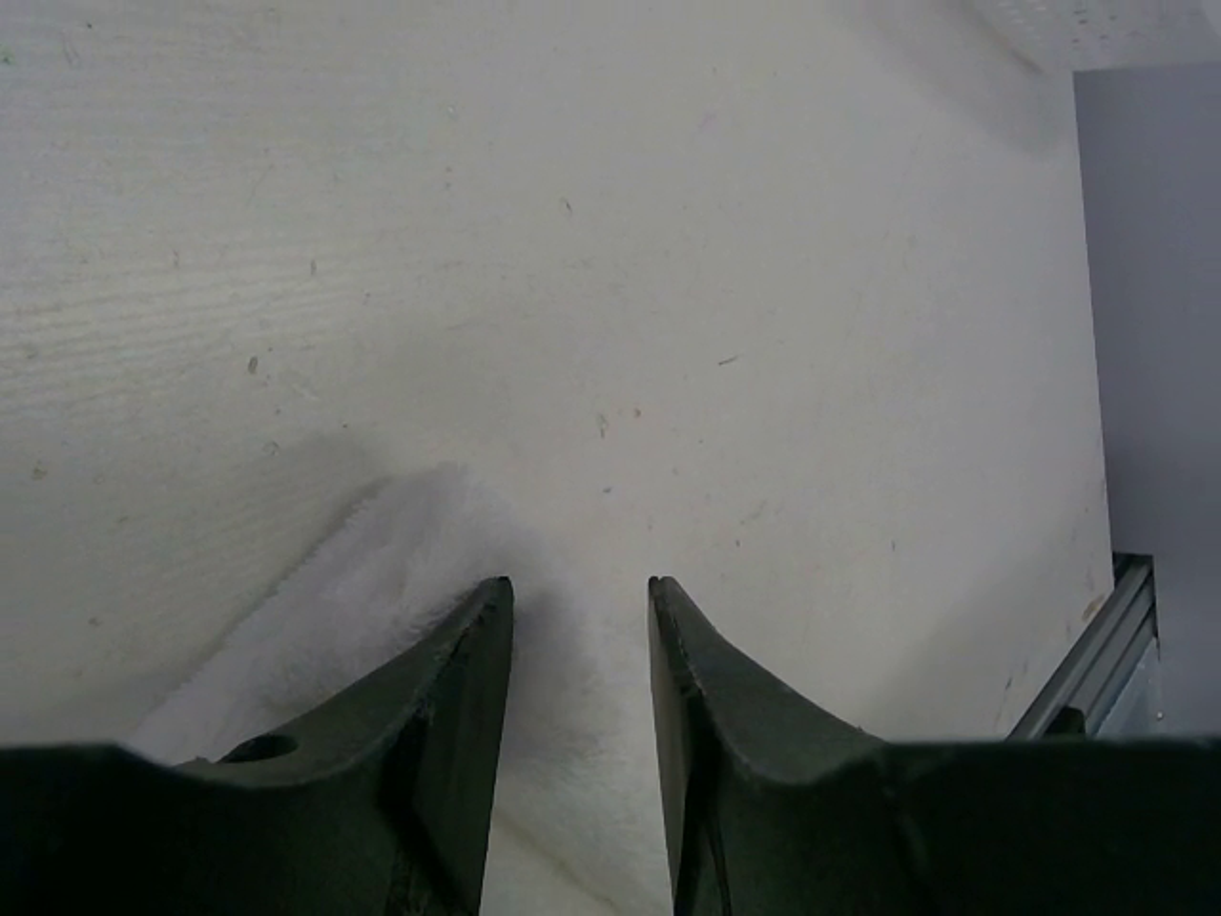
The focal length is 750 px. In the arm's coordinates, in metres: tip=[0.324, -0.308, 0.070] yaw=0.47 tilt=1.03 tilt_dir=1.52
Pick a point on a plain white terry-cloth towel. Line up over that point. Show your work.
Plain white terry-cloth towel: at (413, 533)
Going straight down, the gripper lands at: (446, 556)
Error right in the picture ≈ -0.009 m
Error up in the picture ≈ 0.006 m
Picture right, in the arm's axes = (cos(yaw), sin(yaw)) = (cos(0.47), sin(0.47)) = (0.892, 0.453)
Picture up, in the arm's axes = (-sin(yaw), cos(yaw)) = (-0.453, 0.892)
Move = error right × picture right + error up × picture up = -0.009 × (0.892, 0.453) + 0.006 × (-0.453, 0.892) = (-0.011, 0.001) m
Goal = tip + move = (0.324, -0.308) + (-0.011, 0.001) = (0.313, -0.307) m
Length of the move = √((-0.011)² + 0.001²) = 0.011 m
Already lined up (within 0.02 m)? 0.011 < 0.02, so yes
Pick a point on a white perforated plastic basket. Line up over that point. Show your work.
White perforated plastic basket: at (1057, 33)
Going straight down, the gripper lands at: (446, 556)
Error right in the picture ≈ 0.333 m
Error up in the picture ≈ 0.251 m
Picture right, in the arm's axes = (cos(yaw), sin(yaw)) = (cos(0.47), sin(0.47)) = (0.892, 0.453)
Picture up, in the arm's axes = (-sin(yaw), cos(yaw)) = (-0.453, 0.892)
Move = error right × picture right + error up × picture up = 0.333 × (0.892, 0.453) + 0.251 × (-0.453, 0.892) = (0.183, 0.375) m
Goal = tip + move = (0.324, -0.308) + (0.183, 0.375) = (0.507, 0.067) m
Length of the move = √(0.183² + 0.375²) = 0.417 m
Already lined up (within 0.02 m)? 0.417 ≥ 0.02, so no
